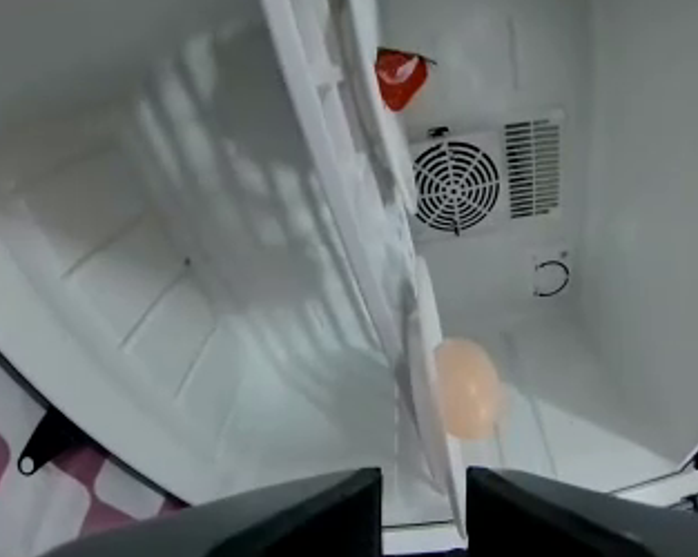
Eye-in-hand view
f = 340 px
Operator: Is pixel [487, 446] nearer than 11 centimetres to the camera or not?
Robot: no
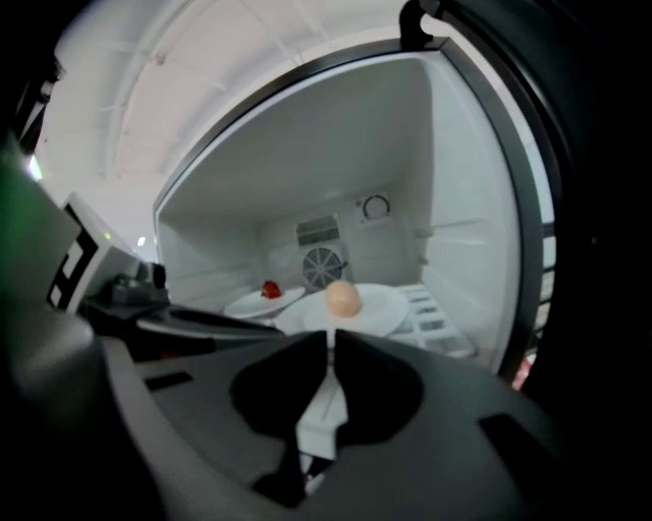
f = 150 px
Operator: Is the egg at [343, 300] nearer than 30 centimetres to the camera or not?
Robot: yes
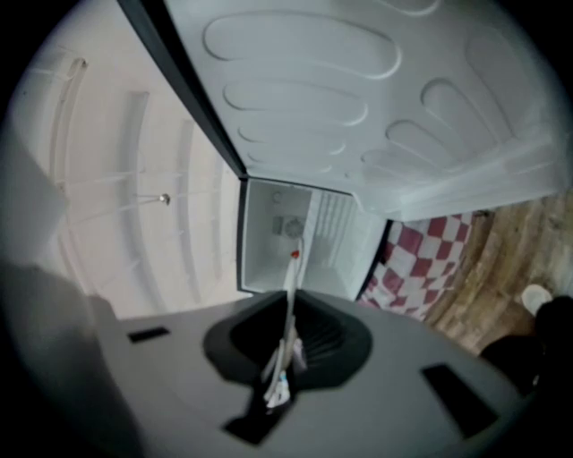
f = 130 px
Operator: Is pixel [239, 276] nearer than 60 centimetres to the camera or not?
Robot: yes
